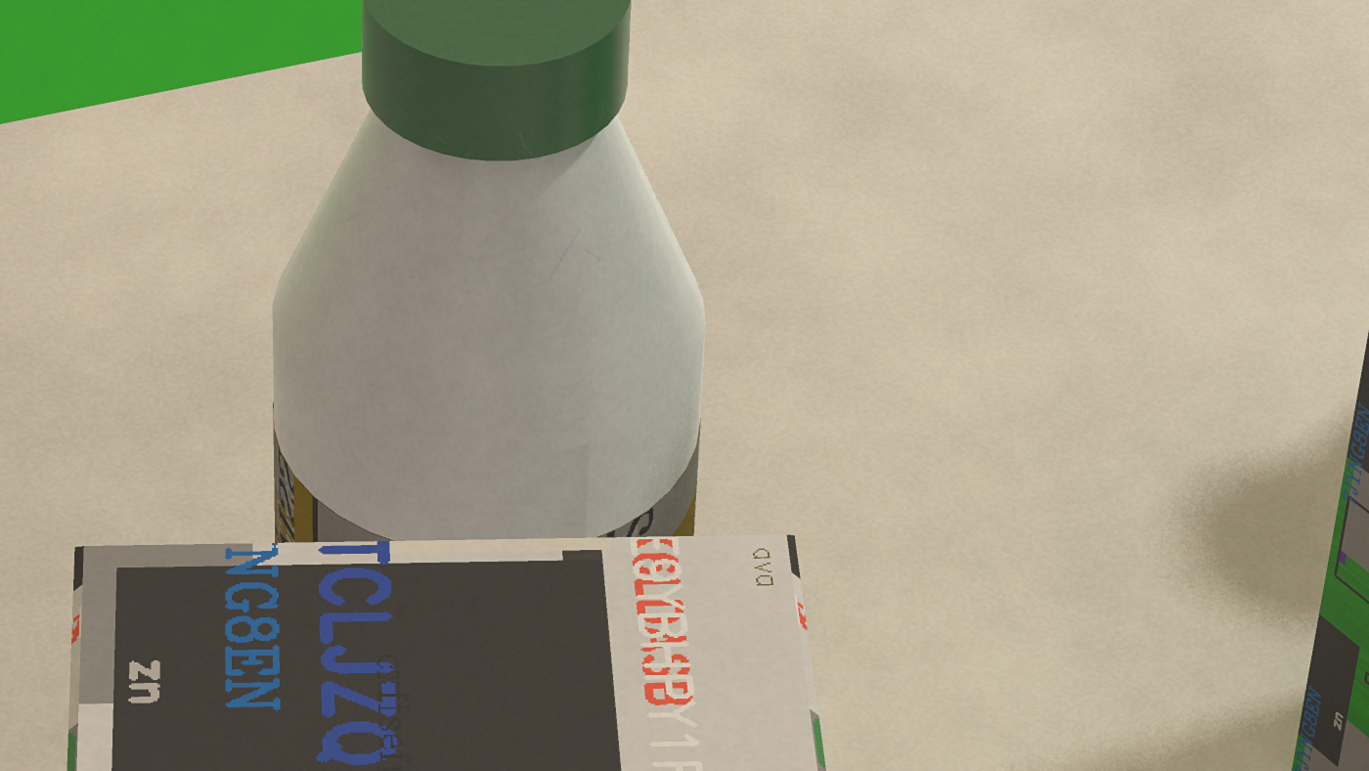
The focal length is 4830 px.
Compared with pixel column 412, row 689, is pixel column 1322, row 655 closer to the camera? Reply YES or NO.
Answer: NO
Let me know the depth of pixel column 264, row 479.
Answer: 704 mm
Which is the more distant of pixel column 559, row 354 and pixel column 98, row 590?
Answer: pixel column 559, row 354
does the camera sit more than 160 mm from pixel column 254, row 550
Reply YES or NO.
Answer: YES
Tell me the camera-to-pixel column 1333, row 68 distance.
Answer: 794 mm
